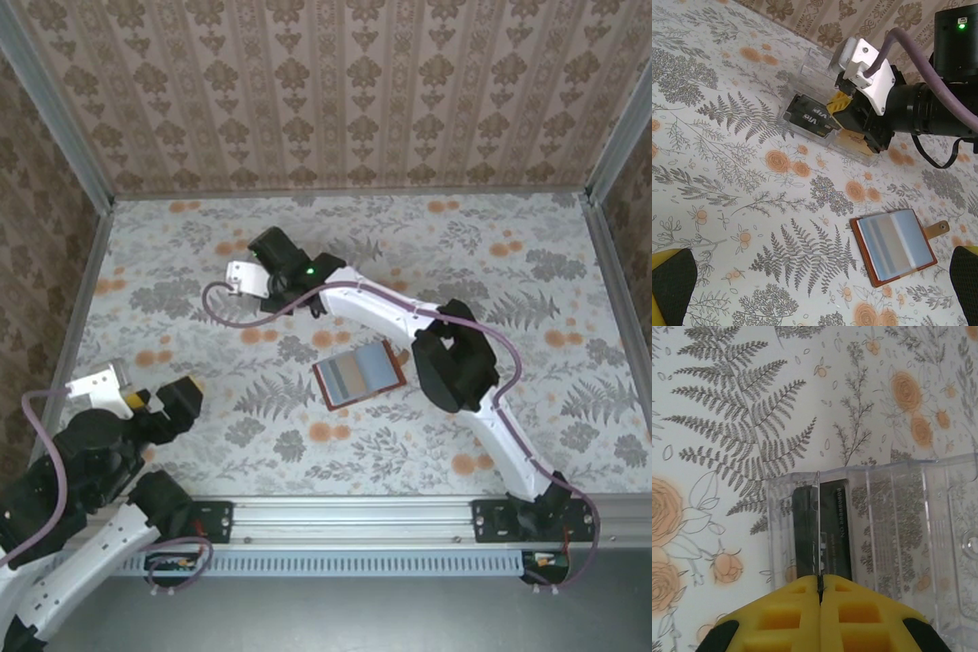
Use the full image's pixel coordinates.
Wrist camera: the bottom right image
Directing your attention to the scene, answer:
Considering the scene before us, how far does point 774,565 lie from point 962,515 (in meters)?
0.208

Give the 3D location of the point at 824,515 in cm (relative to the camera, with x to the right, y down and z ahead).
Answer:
(0.5, 1.5, 15.6)

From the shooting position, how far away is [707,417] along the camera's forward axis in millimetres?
167

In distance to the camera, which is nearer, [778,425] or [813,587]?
[813,587]

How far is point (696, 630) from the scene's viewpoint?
6.00 inches

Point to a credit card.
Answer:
(818, 530)

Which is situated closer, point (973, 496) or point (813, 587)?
point (813, 587)

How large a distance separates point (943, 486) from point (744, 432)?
0.655 feet

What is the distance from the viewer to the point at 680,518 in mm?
154

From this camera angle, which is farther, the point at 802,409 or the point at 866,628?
the point at 802,409

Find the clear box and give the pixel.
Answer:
[923,530]

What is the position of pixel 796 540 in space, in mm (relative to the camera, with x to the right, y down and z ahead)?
(-13, 35, 178)

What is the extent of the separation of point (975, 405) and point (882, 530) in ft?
0.671

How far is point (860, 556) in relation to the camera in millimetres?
210

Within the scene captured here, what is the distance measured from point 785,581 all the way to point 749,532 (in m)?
0.042

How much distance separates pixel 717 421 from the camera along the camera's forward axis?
17.0 centimetres

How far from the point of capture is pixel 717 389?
0.563 ft

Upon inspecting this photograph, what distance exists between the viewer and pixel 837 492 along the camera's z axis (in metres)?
0.148

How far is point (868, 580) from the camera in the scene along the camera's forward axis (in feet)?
0.694
